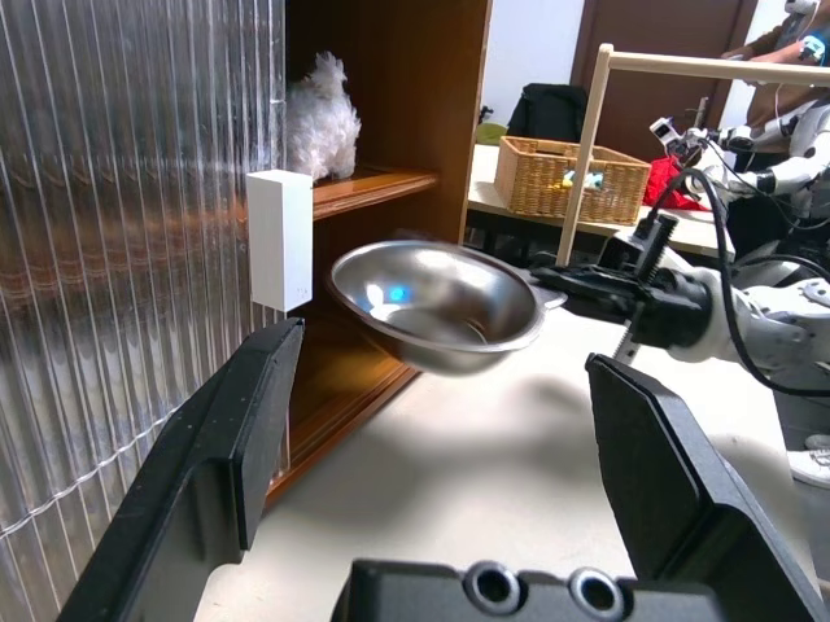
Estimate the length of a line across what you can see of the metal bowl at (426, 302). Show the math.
True size ≈ 13.0 cm
Opposite edges: (332, 271), (533, 338)
Size in the image = √((533 - 332)² + (338 - 271)²) = 212 px
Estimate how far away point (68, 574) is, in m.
0.193
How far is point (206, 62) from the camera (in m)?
0.189
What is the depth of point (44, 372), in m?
0.167
